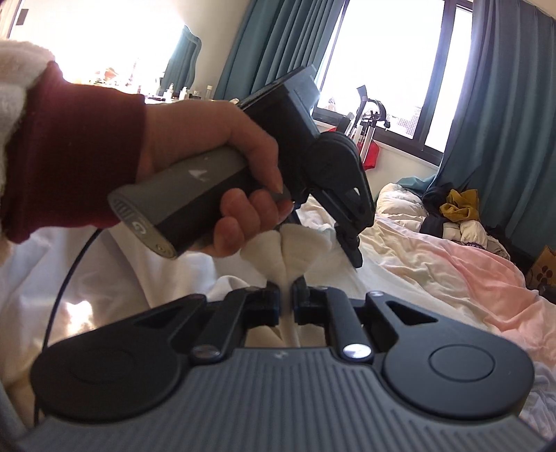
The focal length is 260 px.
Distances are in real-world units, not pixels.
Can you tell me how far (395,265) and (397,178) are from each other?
1311 mm

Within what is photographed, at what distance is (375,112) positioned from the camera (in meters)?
1.263

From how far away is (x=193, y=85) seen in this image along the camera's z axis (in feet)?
5.708

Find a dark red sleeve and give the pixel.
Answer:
(68, 146)

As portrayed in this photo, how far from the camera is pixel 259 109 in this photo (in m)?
0.171

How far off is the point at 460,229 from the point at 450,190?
31.0 centimetres

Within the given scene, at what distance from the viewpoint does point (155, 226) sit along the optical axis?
11.2cm

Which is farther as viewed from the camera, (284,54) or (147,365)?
(284,54)

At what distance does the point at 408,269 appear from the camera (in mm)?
471

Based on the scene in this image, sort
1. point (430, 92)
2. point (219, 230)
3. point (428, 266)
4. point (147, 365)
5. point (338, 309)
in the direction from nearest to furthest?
point (147, 365) < point (338, 309) < point (219, 230) < point (428, 266) < point (430, 92)

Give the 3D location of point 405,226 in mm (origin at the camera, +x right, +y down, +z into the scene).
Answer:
(551, 43, 1069)

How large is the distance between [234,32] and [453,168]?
2.008 metres

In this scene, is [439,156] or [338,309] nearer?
[338,309]

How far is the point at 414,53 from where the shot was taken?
147.7 centimetres

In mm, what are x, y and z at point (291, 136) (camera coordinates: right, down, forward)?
(6, -59, 187)

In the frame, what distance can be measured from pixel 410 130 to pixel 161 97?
66.20 inches

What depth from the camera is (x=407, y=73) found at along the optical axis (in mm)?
1552

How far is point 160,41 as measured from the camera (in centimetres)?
128.2
